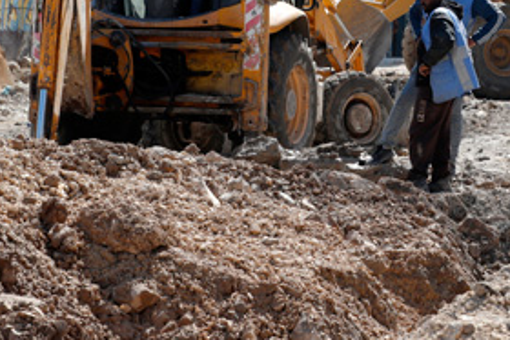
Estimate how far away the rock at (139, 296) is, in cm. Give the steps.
Edges: (112, 296), (160, 296)
Physical size: about 20.3 cm
Apparent size = 160 - 112 = 48 px
Focal length: about 2560 px
Depth = focal length * physical size / apparent size = 2560 * 20.3 / 48 = 1082.7 cm
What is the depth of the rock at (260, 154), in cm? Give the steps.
Edges: (237, 148), (282, 158)
Physical size: about 29.6 cm
Apparent size = sqrt((282 - 237)^2 + (158 - 148)^2) = 46 px
Depth = focal length * physical size / apparent size = 2560 * 29.6 / 46 = 1647.3 cm
